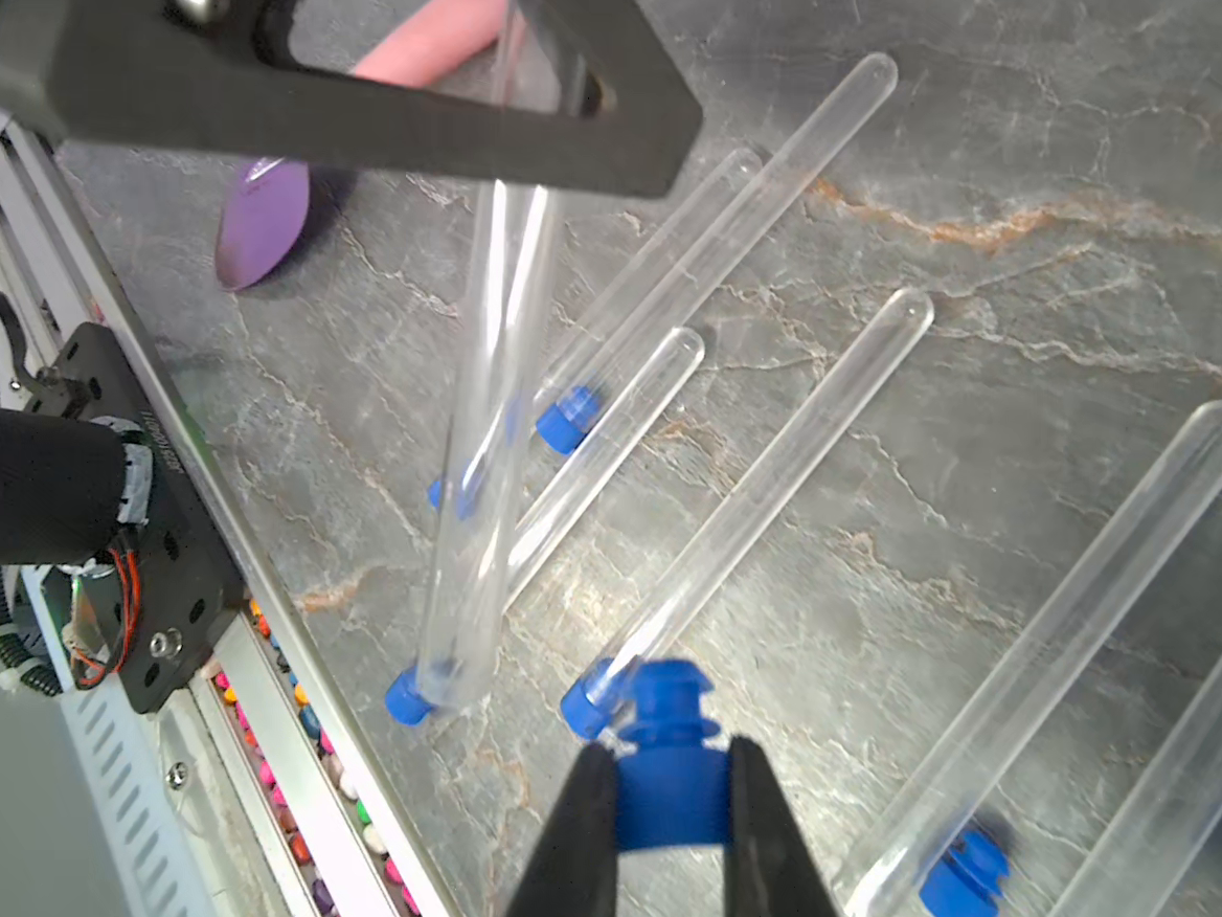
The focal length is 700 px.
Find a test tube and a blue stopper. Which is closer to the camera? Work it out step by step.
Test tube: at (1191, 783), depth ≈ 16.3 cm
Blue stopper: at (668, 779), depth ≈ 8.4 cm
Compare the depths: 8.4 < 16.3
Closer: blue stopper
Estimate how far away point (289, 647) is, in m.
0.288
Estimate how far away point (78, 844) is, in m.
0.309
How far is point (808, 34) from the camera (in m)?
0.244
